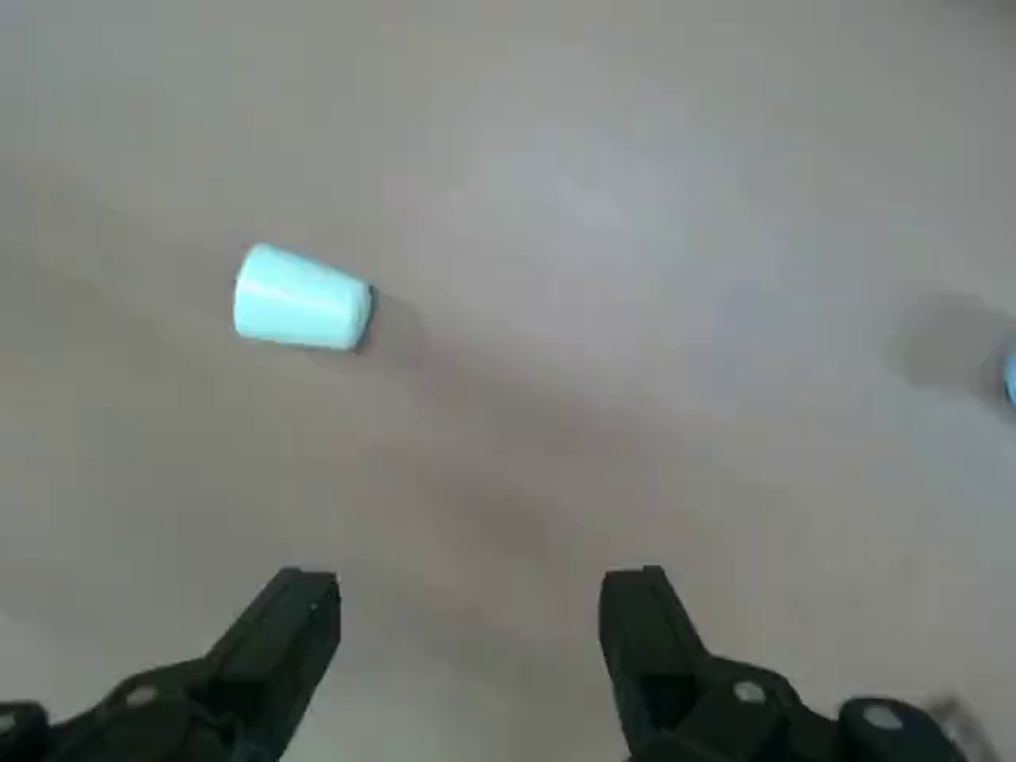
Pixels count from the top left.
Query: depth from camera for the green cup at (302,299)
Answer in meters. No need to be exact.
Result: 0.45 meters
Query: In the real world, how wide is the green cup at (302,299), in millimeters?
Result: 68 millimeters
